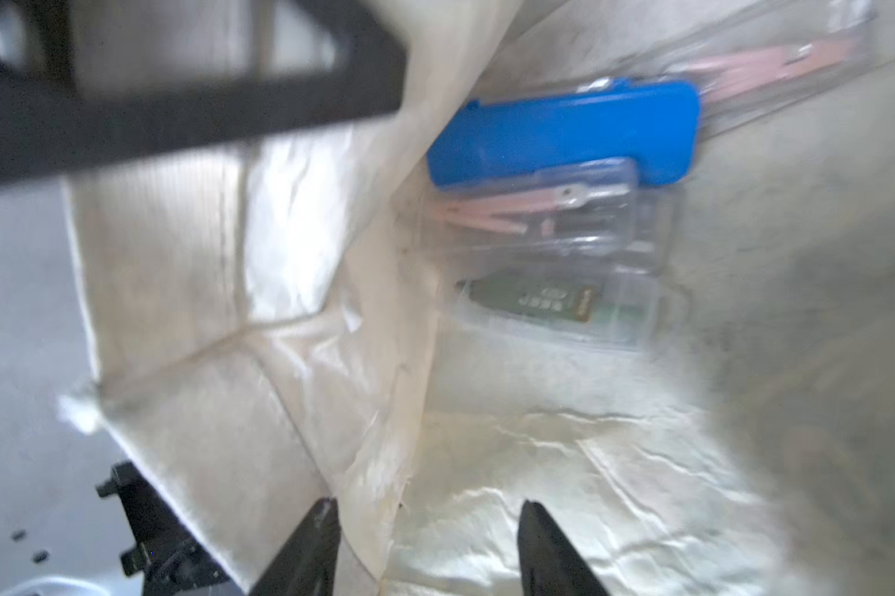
(1) How far do the fingertips need to slide left or right to match up with the pink compass located at x=546, y=221?
1: 65 millimetres to the right
2: 65 millimetres to the left
Solution: 1
(2) Estimate how far from the lens the pink compass located at x=546, y=221 is.
1: 127 millimetres
2: 35 millimetres
3: 67 millimetres
4: 240 millimetres
Solution: 4
(3) As viewed from the wrist camera, by how much is the pink compass located at x=546, y=221 above or below the gripper's line?
1: 20 millimetres down
2: 20 millimetres up
Solution: 2
